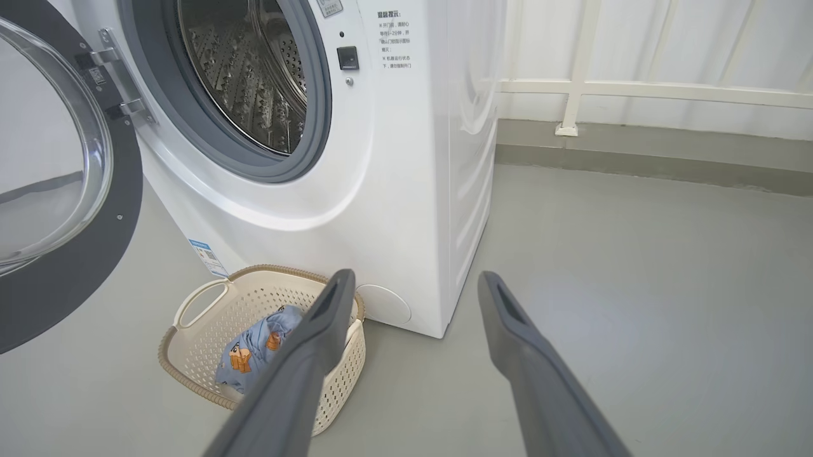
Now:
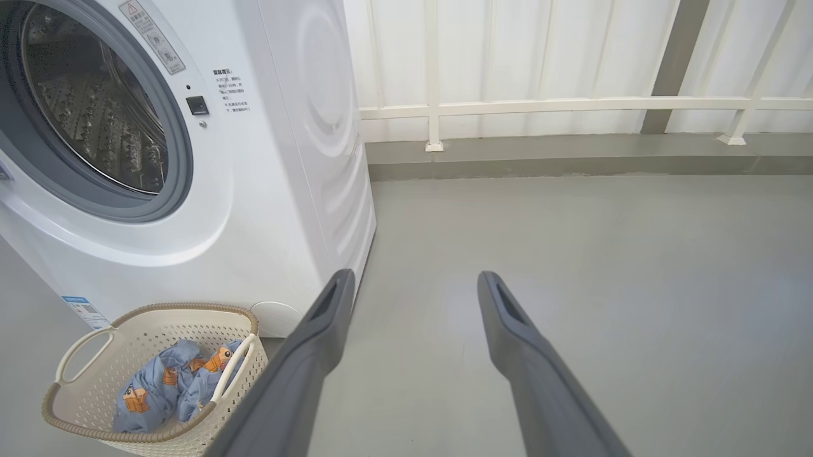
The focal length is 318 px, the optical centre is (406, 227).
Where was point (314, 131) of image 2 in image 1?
[464, 100]
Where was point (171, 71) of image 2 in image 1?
[326, 13]
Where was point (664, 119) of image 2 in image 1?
out of view
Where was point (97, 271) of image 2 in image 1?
[222, 223]
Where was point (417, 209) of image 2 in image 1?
[536, 202]
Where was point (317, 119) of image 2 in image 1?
[469, 86]
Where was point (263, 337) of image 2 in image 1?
[367, 320]
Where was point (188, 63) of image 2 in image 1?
[348, 3]
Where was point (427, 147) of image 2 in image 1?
[557, 130]
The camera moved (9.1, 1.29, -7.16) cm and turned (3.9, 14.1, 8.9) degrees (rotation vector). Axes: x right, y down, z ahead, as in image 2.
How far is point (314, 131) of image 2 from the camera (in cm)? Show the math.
Match in image 1: (464, 100)
Lens distortion: small
Without the rotation = (464, 100) rotated by (-3.9, -14.1, -8.9) degrees = (367, 124)
Disparity in x = 367 − 314 = 53 px
Pixels from centre = 367 − 406 = -39 px
Depth = (focal length × move right − pixels from centre × move ahead) ÷ disparity = (318 × 9.1 − (-39) × (-7.16)) ÷ 53 = (2893.8 − 279.24) ÷ 53 = 2614.56 ÷ 53 = 49.3 cm
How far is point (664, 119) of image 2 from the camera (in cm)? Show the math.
Match in image 1: out of view, so can't triangulate
Depth by eye ≈ 116.3 cm
